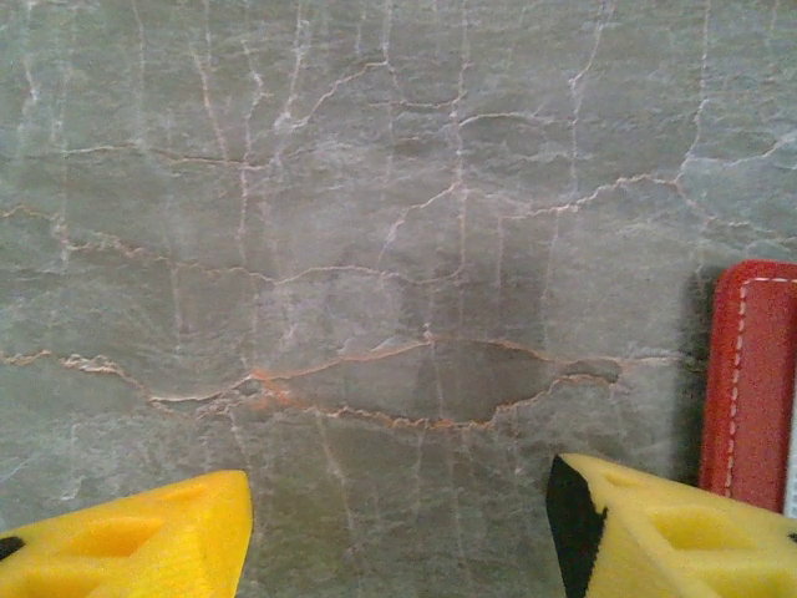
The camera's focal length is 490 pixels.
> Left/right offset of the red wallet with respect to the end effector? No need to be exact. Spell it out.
Right by six centimetres.
